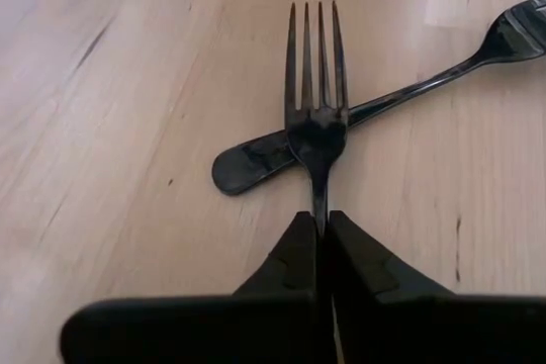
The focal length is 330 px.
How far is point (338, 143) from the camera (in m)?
0.109
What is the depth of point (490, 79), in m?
0.121
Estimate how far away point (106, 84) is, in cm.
13.2
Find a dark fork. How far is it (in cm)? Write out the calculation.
Position in the image: (315, 125)
Edge pixels: (285, 119), (347, 119)
Span in the image = 347 - 285 = 62 px
Real span ≈ 2.1 cm
Distance = focal length · real span / span in the image = 330 · 2.1 / 62 = 11.2 cm
